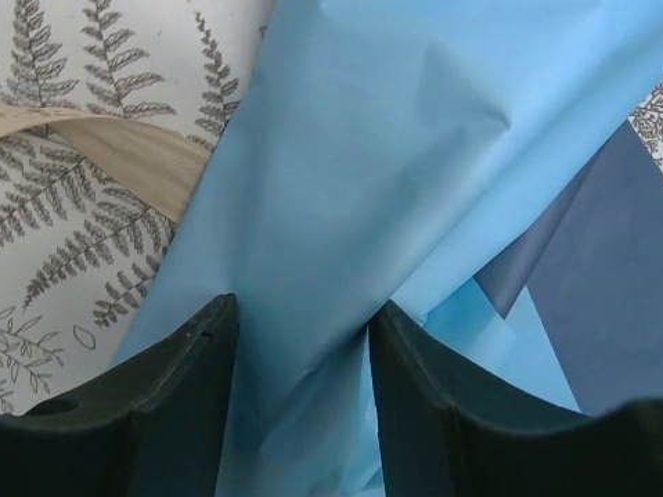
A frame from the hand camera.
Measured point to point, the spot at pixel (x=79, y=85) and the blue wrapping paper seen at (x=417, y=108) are 97 mm apart.
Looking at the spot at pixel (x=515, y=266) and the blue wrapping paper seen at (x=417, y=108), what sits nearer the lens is the blue wrapping paper seen at (x=417, y=108).
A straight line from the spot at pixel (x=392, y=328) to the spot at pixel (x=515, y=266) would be 75 mm long.
